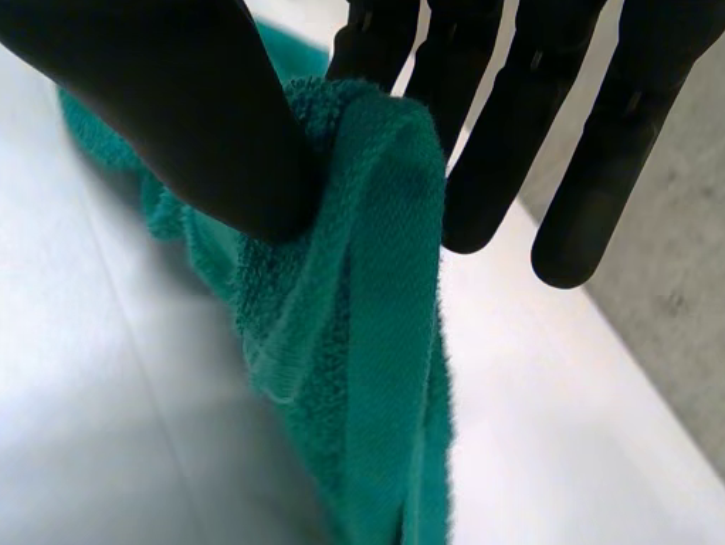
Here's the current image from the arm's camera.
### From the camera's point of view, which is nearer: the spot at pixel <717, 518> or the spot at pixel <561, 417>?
the spot at pixel <561, 417>

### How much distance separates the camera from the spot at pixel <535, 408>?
41.5 cm

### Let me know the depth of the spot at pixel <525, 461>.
36.4 cm

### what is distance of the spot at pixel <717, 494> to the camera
53.5 cm

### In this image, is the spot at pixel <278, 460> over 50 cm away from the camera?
no

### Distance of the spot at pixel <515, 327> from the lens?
47.8 cm

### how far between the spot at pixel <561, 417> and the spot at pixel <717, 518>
21.7 cm

